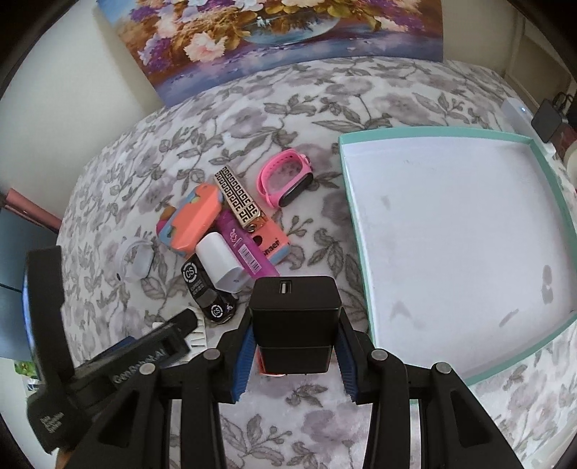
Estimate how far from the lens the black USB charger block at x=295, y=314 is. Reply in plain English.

3.7 inches from the camera.

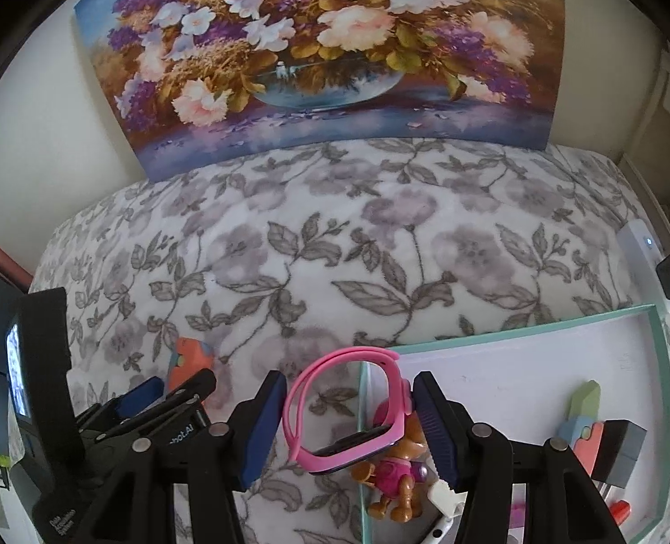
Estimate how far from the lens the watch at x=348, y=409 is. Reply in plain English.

6.8 inches from the camera.

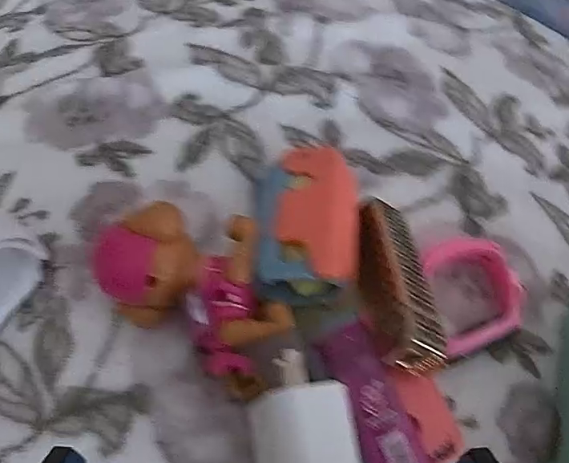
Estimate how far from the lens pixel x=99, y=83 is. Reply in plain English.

9.9 inches from the camera.

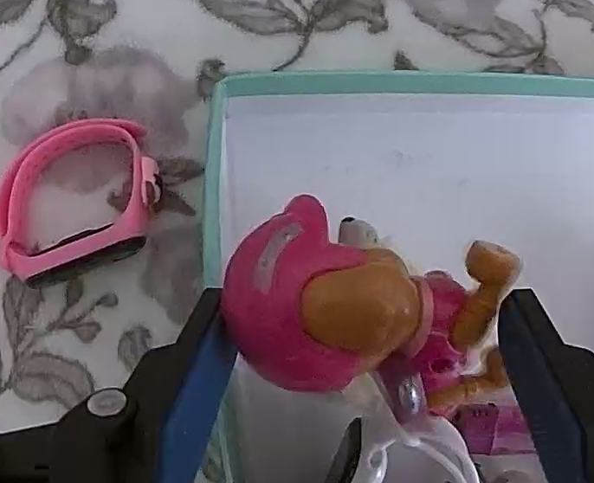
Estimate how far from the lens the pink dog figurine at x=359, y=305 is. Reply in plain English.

3.8 inches from the camera.

